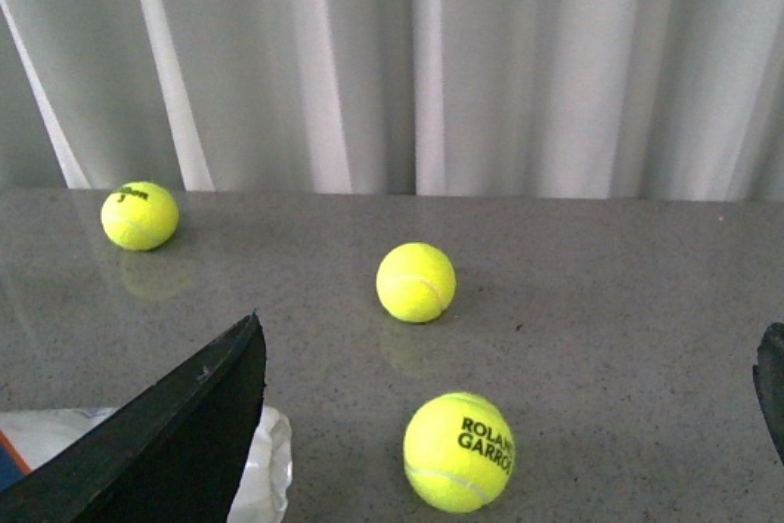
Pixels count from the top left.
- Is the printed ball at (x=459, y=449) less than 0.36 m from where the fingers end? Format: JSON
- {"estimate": true}
